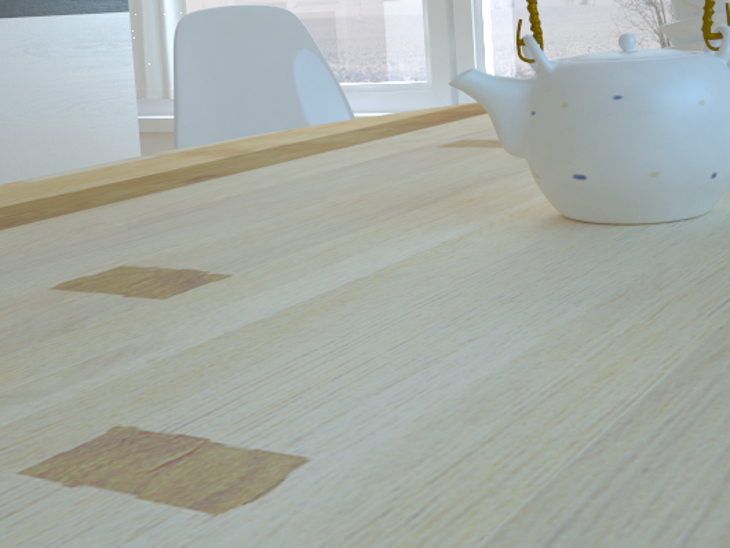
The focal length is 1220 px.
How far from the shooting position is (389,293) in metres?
0.65

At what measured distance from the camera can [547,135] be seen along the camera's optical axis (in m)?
0.79

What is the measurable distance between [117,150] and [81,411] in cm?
255

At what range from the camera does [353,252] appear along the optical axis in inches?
30.2

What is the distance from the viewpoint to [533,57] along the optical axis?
80 cm

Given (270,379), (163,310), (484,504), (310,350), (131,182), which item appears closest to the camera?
(484,504)

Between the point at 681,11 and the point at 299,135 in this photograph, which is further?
the point at 299,135

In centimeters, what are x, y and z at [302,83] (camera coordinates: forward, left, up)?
(218, 11, 34)

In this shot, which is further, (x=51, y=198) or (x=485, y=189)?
(x=51, y=198)

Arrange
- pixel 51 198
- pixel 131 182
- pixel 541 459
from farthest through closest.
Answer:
pixel 131 182
pixel 51 198
pixel 541 459

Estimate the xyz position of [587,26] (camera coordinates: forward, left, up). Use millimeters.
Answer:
(3517, -654, 723)

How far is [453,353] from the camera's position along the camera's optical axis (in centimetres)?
54

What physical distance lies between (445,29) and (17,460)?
3.41 m

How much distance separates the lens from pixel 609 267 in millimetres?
680

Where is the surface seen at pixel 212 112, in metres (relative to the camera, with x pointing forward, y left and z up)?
(2.06, 0.26, 0.28)

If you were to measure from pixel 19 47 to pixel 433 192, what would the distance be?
1933mm

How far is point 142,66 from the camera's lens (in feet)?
13.7

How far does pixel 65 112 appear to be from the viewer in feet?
9.23

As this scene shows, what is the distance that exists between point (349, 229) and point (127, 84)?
7.38 ft

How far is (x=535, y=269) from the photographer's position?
69cm

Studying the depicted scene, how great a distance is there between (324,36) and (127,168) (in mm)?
2803

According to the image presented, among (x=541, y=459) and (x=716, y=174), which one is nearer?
(x=541, y=459)

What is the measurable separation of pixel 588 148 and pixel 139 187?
1.65ft
